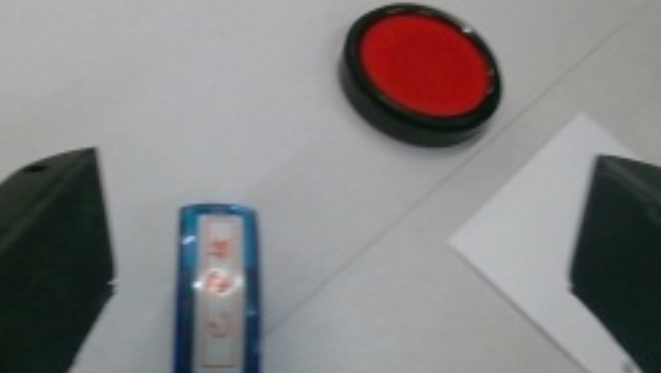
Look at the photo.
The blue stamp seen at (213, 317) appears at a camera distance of 0.127 metres.
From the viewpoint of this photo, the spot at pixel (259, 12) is 0.258 metres away.
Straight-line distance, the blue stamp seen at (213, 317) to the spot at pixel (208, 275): 0.010 metres.
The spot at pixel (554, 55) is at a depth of 0.290 metres.
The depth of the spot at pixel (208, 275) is 0.131 metres.
